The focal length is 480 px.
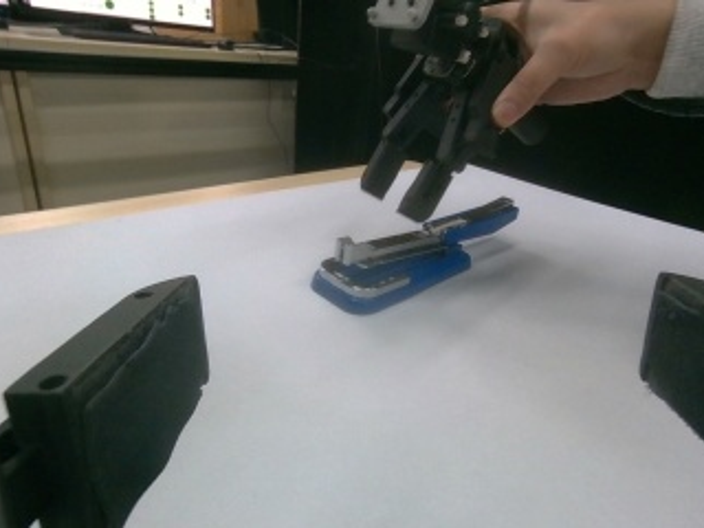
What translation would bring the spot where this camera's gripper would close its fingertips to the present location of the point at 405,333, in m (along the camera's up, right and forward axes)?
(-0.036, 0.019, 0.187)

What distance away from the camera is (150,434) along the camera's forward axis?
74 mm

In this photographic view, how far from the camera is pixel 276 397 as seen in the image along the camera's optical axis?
0.784 feet

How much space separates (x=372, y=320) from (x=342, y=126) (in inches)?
49.71

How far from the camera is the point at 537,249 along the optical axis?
44.9 centimetres

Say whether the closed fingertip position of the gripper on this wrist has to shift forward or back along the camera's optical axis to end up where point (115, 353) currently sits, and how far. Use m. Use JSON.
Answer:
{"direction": "back", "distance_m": 0.045}

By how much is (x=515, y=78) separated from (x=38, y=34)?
4.280 feet

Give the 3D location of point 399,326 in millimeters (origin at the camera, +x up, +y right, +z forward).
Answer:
(-40, 31, 306)

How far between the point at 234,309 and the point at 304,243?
11.4cm

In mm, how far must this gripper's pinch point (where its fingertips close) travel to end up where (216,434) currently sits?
144

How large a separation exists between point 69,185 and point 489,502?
1.608 m

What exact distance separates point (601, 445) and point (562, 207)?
0.410 meters

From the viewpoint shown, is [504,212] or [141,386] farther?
[504,212]

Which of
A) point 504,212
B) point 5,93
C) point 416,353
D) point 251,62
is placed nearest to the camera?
point 416,353

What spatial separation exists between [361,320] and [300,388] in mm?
75

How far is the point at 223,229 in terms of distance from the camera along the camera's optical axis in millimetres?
410

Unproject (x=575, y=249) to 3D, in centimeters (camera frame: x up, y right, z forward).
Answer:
(1.4, 22.1, 45.9)

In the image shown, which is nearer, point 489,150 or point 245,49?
point 489,150

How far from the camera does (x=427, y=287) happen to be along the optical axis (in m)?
0.353

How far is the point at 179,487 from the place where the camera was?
0.620ft

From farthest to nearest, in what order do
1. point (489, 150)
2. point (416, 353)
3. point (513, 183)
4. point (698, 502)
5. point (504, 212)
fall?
point (513, 183), point (504, 212), point (489, 150), point (416, 353), point (698, 502)

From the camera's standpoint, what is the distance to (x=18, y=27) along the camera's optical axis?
122.5cm

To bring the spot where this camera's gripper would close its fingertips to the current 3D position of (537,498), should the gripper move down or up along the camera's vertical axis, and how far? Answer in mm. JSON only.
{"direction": "down", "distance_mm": 92}

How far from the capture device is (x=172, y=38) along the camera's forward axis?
4.614 ft

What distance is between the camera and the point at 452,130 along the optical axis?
0.322 metres

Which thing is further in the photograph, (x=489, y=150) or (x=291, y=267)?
(x=291, y=267)

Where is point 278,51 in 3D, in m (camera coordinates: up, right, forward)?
(0.709, -0.244, 1.605)
